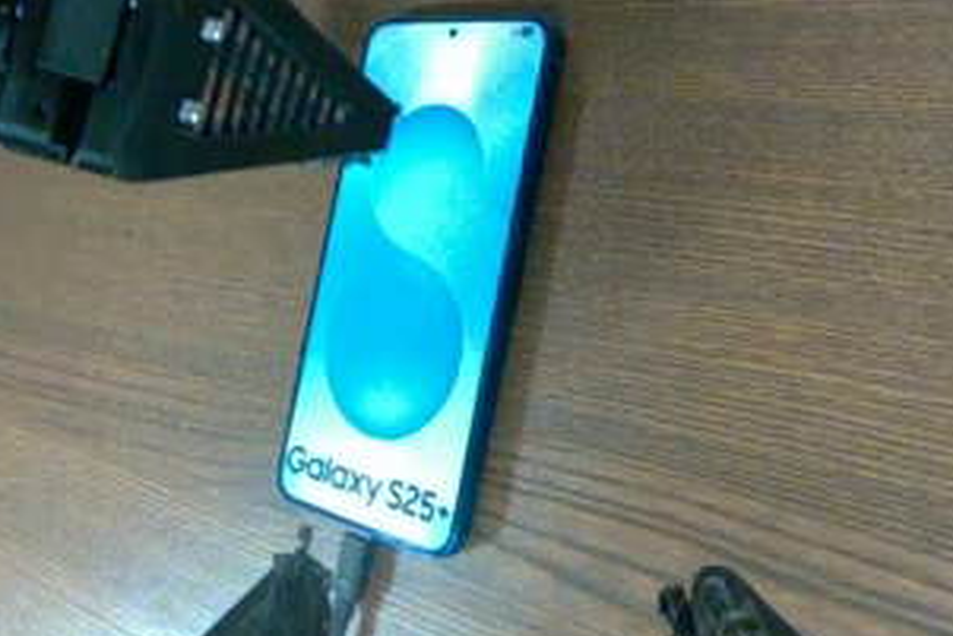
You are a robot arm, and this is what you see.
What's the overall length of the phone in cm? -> 16
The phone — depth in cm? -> 31
